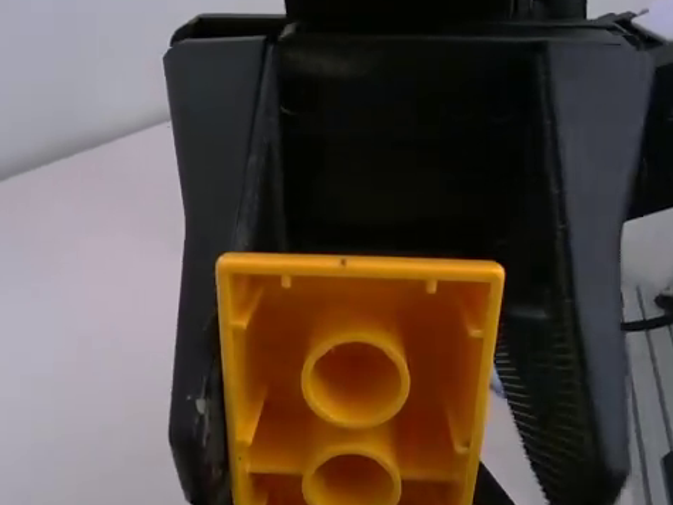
Depth to the block at (354, 329), please.
A: 6.6cm B: 12.8cm
Answer:
A: 6.6cm
Depth to pixel (615, 258), please.
A: 4.1cm B: 7.6cm
Answer:
B: 7.6cm
Who is nearer to the camera, pixel (350, 153) or pixel (652, 20)?
A: pixel (652, 20) B: pixel (350, 153)
Answer:
B: pixel (350, 153)
farther from camera: pixel (469, 444) than pixel (517, 456)?
A: Yes B: No
Answer:
B: No
